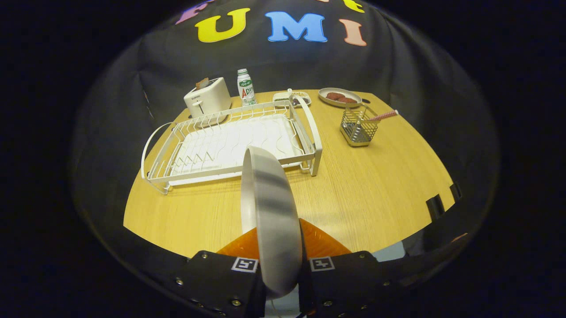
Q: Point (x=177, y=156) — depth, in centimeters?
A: 34.9 centimeters
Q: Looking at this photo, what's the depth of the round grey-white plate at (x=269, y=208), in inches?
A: 3.2 inches
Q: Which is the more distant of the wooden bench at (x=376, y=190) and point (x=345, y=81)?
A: point (x=345, y=81)
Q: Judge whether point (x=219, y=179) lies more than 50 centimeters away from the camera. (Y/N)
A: N
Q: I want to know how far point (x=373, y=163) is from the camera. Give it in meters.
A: 0.307 meters
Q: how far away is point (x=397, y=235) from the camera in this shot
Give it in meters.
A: 0.176 meters
